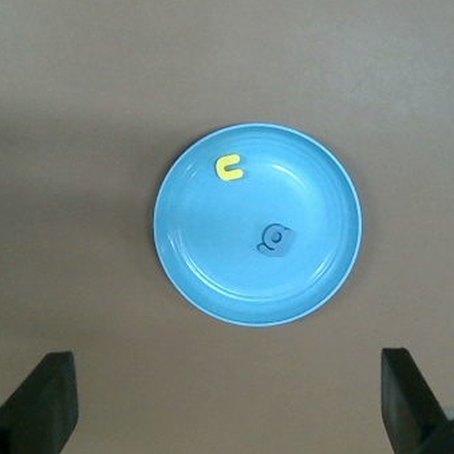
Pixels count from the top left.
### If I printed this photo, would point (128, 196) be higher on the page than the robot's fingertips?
Yes.

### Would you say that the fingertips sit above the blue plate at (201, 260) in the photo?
No.

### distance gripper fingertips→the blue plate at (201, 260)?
Distance is 35.4 centimetres.

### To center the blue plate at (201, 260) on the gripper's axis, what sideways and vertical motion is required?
Move 4.8 centimetres to the left and 7.1 centimetres down.

